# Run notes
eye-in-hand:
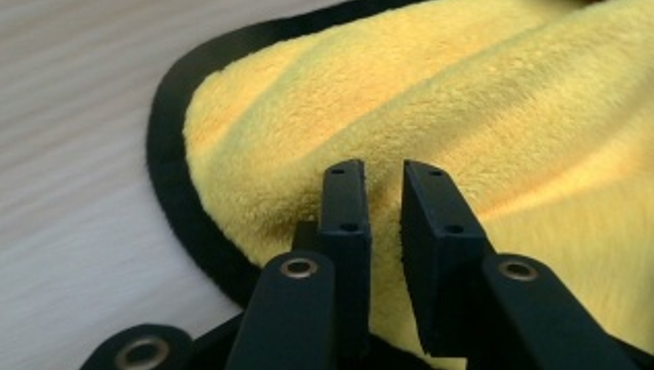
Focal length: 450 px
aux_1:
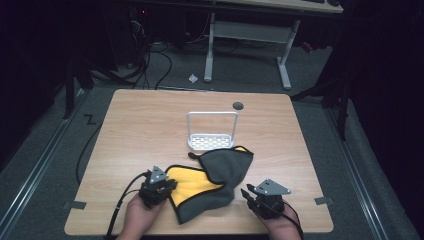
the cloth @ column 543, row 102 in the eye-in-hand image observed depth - 0.117 m.
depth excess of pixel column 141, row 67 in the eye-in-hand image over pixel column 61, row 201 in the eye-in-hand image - 0.020 m.
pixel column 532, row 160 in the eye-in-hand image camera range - 0.111 m.
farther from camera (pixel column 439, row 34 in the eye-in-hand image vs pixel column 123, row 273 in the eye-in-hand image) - Pixel column 439, row 34 in the eye-in-hand image.
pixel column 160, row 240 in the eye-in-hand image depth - 0.100 m.
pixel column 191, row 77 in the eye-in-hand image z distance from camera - 0.119 m.
